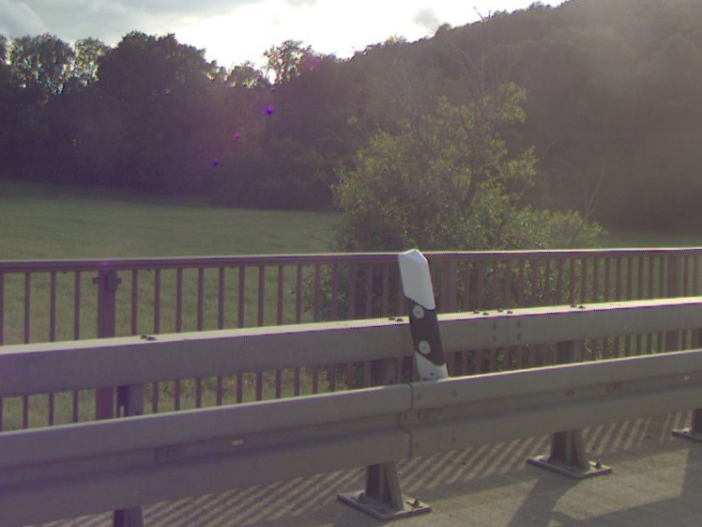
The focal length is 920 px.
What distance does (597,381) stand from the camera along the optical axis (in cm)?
501

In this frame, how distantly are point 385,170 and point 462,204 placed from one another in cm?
145

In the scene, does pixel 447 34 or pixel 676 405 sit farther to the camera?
pixel 447 34

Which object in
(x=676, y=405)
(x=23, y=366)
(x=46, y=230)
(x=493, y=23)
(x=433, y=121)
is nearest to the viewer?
(x=676, y=405)

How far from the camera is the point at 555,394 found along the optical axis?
15.6 feet

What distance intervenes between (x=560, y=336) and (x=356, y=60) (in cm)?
1148

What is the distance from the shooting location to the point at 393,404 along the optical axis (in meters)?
17.7

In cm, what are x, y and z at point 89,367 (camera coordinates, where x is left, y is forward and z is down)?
(876, 3028, 342)

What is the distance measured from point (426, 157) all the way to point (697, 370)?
13712mm

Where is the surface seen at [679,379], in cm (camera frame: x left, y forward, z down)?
(-171, 552, 59)

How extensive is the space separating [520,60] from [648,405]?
34.0ft

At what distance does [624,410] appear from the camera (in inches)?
249

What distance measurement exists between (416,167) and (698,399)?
1075 centimetres

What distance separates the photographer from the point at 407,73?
1739 centimetres

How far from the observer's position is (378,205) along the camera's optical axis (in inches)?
690

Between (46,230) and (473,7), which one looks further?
(46,230)

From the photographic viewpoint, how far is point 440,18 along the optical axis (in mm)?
16340

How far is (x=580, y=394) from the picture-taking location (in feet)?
16.2

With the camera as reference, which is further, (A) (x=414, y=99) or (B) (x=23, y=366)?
(B) (x=23, y=366)

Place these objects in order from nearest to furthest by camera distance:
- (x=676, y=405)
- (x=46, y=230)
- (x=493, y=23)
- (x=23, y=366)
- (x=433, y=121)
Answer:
1. (x=676, y=405)
2. (x=493, y=23)
3. (x=433, y=121)
4. (x=23, y=366)
5. (x=46, y=230)

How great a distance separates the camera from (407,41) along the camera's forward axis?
16950 millimetres

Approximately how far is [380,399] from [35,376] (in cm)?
1475

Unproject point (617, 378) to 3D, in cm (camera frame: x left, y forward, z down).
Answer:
(-130, 513, 55)
